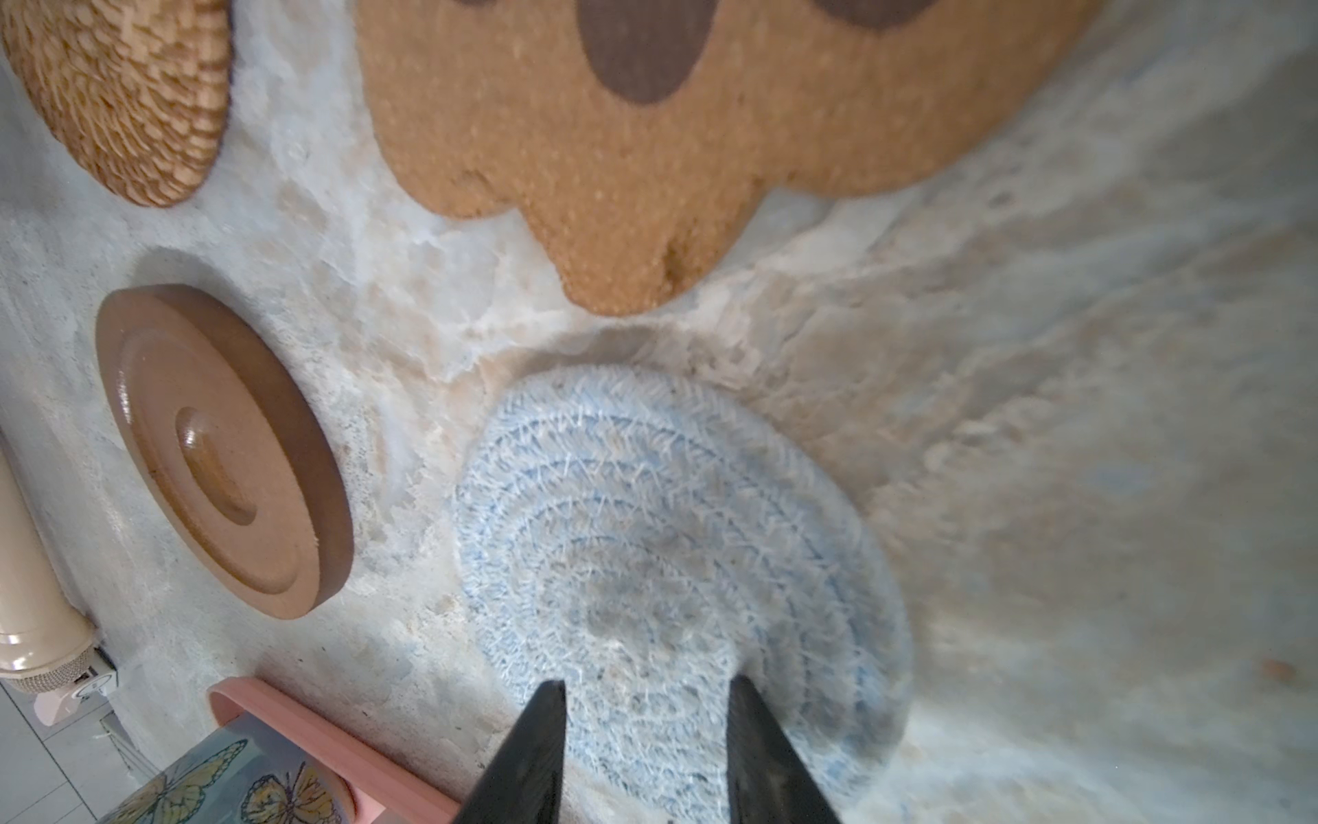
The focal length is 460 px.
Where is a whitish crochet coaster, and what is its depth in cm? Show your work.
Pixel: (670, 559)
Edges: (467, 464), (901, 733)
Apparent span = sqrt((901 - 467)^2 + (733 - 464)^2) = 511 px
Actual span ≈ 10.0 cm
Depth = focal length * actual span / apparent span = 460 * 10.0 / 511 = 9.0 cm
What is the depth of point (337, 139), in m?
0.094
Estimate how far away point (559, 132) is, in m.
0.067
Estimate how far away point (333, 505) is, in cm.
13.8
